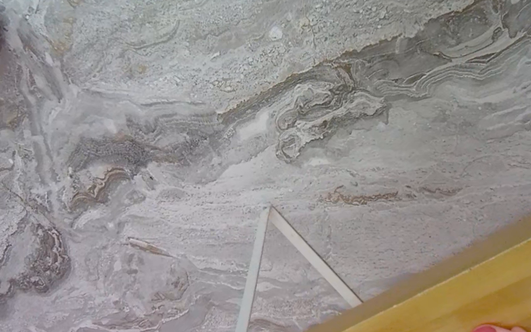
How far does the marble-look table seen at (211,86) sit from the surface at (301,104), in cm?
Looks like 7.9 cm.
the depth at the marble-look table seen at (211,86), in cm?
Maybe 35.2 cm.
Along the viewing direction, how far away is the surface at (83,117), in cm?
The camera is 38.6 cm from the surface at (83,117).
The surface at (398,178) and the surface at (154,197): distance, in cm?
Close to 23.7 cm.
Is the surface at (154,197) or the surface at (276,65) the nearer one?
The surface at (276,65) is nearer the lens.
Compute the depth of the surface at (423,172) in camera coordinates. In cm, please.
36.7 cm or so.
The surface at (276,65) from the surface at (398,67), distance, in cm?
Roughly 9.7 cm.
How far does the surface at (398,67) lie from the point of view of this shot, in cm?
Roughly 32.1 cm from the viewpoint.
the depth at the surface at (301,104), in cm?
About 34.9 cm.
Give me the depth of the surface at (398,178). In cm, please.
About 37.4 cm from the camera.
